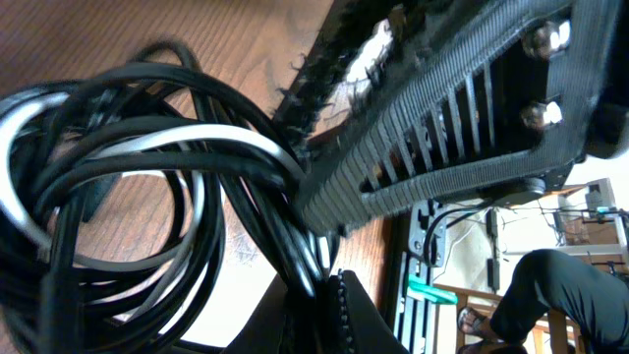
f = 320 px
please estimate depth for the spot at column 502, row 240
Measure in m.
2.523
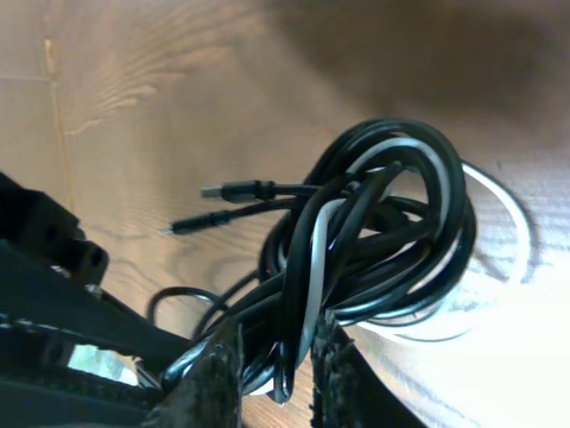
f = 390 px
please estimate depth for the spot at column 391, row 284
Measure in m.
0.122
